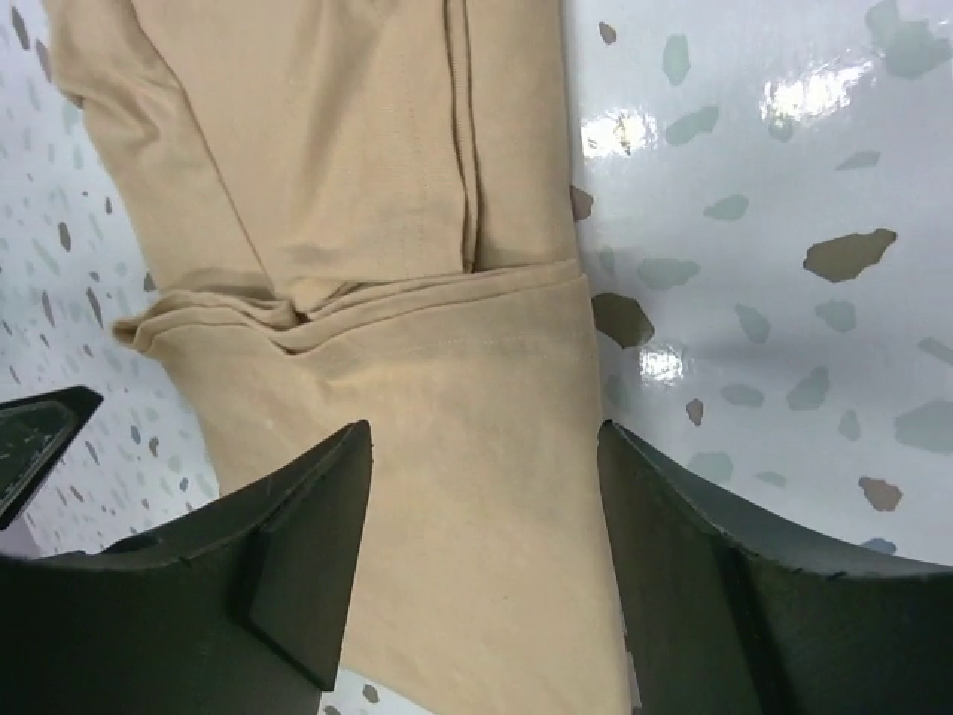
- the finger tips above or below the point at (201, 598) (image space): above
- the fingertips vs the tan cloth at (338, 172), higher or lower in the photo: lower
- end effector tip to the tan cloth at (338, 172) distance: 12 cm
